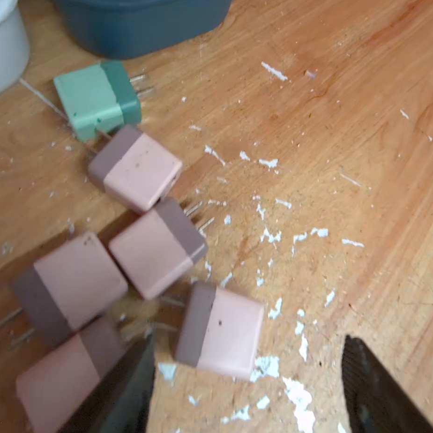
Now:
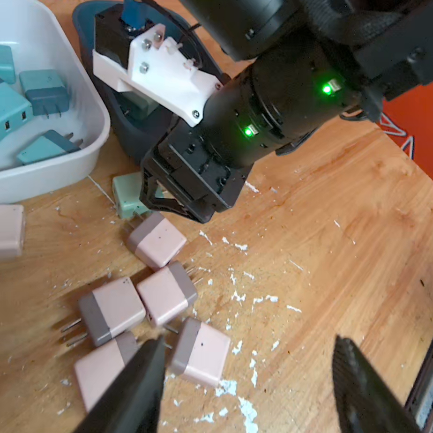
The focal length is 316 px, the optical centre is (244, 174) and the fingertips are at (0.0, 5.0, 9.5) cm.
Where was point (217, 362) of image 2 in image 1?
[246, 341]
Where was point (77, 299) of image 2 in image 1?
[12, 278]
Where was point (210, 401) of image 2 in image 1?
[242, 390]
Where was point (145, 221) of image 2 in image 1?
[111, 142]
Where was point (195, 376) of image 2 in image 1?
[214, 369]
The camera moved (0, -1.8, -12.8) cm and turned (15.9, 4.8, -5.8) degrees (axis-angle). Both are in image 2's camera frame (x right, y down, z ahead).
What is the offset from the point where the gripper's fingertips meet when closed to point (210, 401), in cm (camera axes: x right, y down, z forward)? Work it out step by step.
Match in image 1: (242, 390)
Lens distortion: small
Without the rotation = (242, 390) rotated by (-15.9, -4.8, 5.8) degrees = (177, 553)
Parallax in y = 553 − 401 = 152 px
Pixels from centre = 553 − 174 = 379 px
Depth = (focal length × move down − pixels from centre × move ahead) ÷ parallax = (316 × (-1.8) − 379 × (-12.8)) ÷ 152 = (-568.8 − (-4851.2)) ÷ 152 = 4282.4 ÷ 152 = 28.2 cm
Right of the camera ≈ -3.1 cm
Down from the camera ≈ 19.1 cm
From the fingertips = (right, down, depth) − fingertips = (-3.1, 19.1, 28.2) − (0.0, 5.0, 9.5) = (-3.1, 14.1, 18.7) cm
Is that point where the fingertips would close? no
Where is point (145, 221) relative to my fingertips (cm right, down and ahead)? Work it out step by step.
Match in image 1: (111, 142)
Lens distortion: small
Without the rotation = (111, 142) rotated by (-15.9, -4.8, 5.8) degrees = (77, 215)
Parallax in x = 77 − 145 = -68 px
Pixels from centre = 77 − 244 = -167 px
Depth = (focal length × move right − pixels from centre × move ahead) ÷ parallax = (316 × 0 − (-167) × (-12.8)) ÷ (-68) = (0 − 2137.6) ÷ (-68) = -2137.6 ÷ (-68) = 31.4 cm
Right of the camera ≈ -9.9 cm
Down from the camera ≈ 4.4 cm
From the fingertips = (right, down, depth) − fingertips = (-9.9, 4.4, 31.4) − (0.0, 5.0, 9.5) = (-9.9, -0.6, 21.9) cm
Is that point where the fingertips would close? no
